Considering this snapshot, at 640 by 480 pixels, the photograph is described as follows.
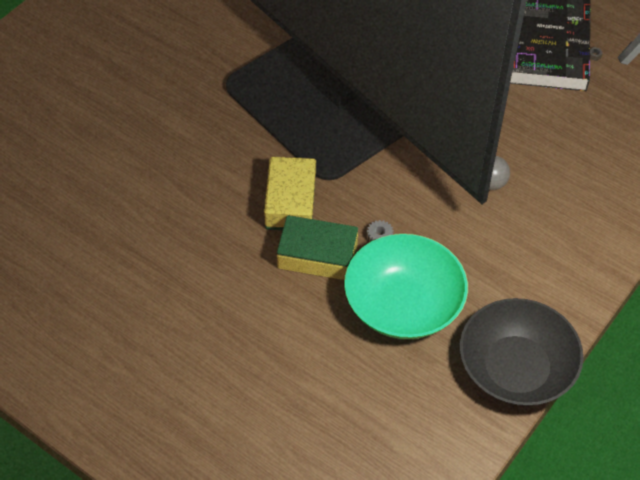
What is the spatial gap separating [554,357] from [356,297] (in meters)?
0.232

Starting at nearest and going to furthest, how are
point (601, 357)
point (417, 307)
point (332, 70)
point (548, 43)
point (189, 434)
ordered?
point (189, 434) < point (417, 307) < point (332, 70) < point (548, 43) < point (601, 357)

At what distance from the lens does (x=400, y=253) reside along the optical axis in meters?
1.448

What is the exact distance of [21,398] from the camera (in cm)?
135.6

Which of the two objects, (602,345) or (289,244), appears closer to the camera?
(289,244)

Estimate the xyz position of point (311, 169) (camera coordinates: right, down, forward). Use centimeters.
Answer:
(-1.0, -8.5, 149.8)

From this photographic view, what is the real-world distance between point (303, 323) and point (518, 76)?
18.29 inches

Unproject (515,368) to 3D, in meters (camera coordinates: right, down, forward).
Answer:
(0.218, 0.143, 1.379)

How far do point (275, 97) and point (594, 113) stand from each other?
41.3cm

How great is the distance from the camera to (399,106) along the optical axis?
1.442 m

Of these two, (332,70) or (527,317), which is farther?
(332,70)

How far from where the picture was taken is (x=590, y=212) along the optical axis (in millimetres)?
1510

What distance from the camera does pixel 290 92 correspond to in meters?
1.605

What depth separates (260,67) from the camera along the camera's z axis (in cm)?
163.0

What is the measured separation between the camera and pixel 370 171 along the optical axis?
154.4 centimetres

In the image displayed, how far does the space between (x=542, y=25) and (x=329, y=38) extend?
0.338 meters

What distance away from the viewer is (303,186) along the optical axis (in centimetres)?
148.3
